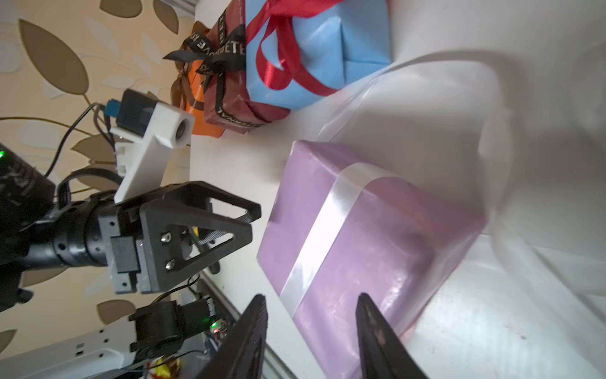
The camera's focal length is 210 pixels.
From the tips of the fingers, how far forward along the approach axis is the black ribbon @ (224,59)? 22.1 centimetres
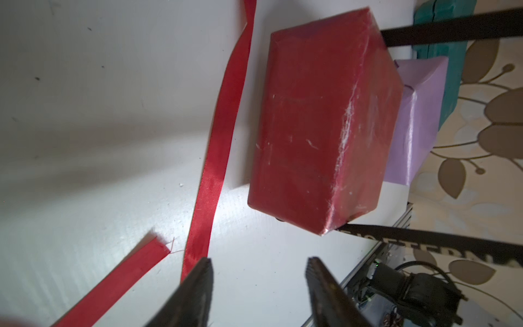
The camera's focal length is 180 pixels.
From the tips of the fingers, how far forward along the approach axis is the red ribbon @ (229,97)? 10.0 centimetres
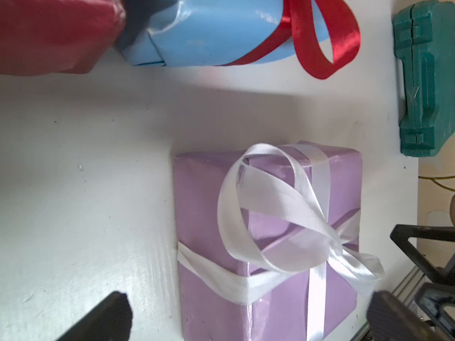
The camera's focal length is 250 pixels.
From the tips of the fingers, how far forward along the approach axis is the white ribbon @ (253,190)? 4.7 centimetres
